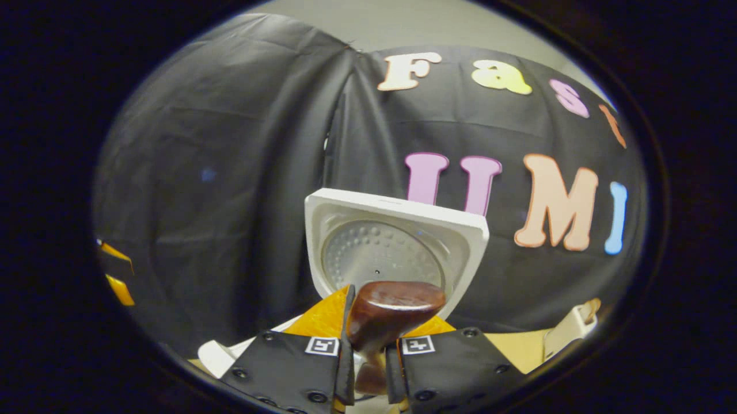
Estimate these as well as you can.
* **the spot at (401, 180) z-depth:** 0.55 meters
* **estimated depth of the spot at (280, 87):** 0.44 meters
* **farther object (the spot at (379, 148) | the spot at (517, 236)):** The spot at (379, 148)
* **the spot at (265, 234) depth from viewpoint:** 0.53 meters
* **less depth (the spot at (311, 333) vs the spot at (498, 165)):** The spot at (311, 333)
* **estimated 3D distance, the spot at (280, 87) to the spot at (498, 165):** 0.76 meters
